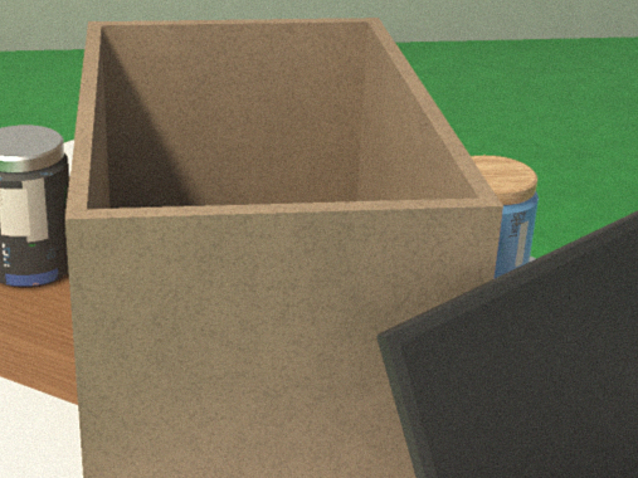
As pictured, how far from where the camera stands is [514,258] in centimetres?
97.2

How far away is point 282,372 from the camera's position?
0.707 meters

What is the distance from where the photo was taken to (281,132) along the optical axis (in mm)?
1029

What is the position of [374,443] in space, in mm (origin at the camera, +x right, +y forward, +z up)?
(37, 746, -136)

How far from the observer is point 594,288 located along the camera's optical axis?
73.6 centimetres

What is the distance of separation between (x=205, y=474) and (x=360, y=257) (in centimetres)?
18.8

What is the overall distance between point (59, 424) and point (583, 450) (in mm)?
374

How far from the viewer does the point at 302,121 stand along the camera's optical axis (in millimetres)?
1027

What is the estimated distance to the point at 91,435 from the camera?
70.9 cm

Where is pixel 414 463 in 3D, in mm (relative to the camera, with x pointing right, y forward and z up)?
(54, 637, -127)

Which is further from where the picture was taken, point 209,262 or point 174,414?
point 174,414

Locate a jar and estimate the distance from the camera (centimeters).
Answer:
(23, 204), 93.9 centimeters

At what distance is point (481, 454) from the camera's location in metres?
0.661

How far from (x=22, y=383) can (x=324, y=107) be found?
37.2 centimetres

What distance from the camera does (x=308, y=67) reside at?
3.290ft

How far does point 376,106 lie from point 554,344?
13.02 inches
